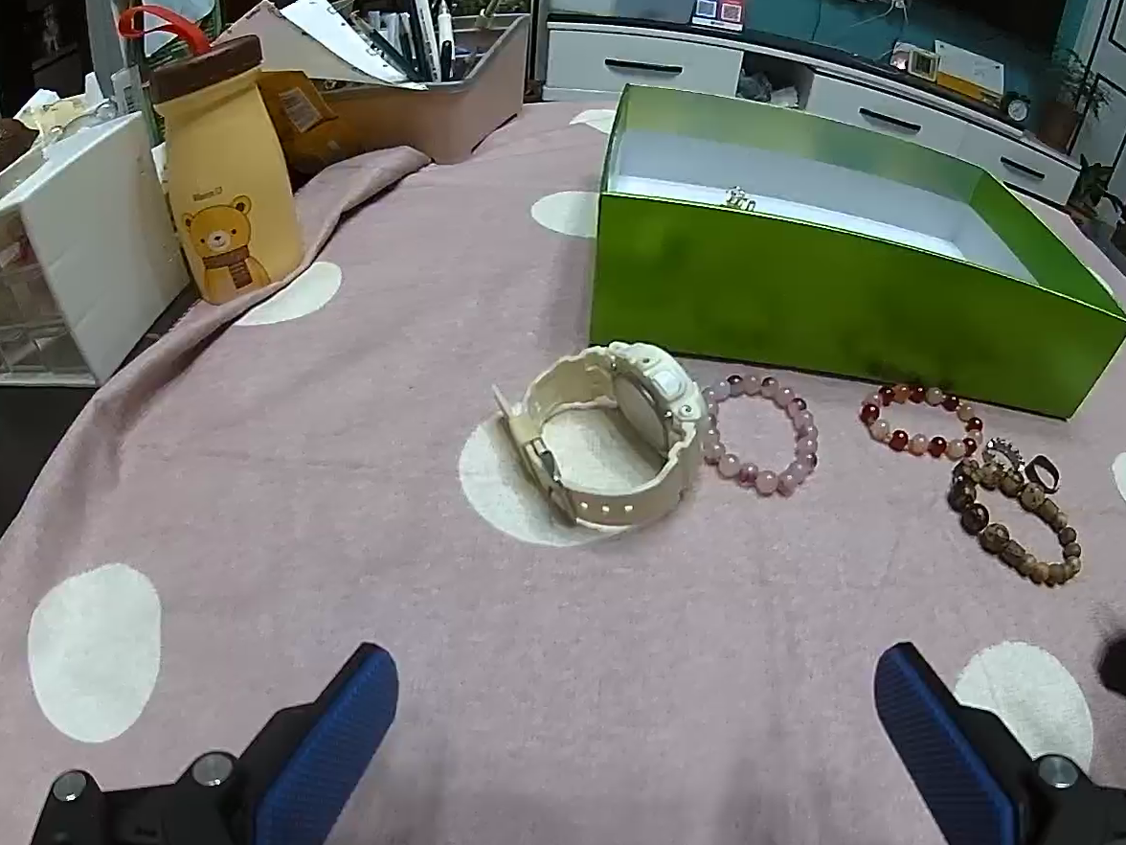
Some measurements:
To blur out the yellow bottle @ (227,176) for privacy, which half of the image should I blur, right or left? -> left
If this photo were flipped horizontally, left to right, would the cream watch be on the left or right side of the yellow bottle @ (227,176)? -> left
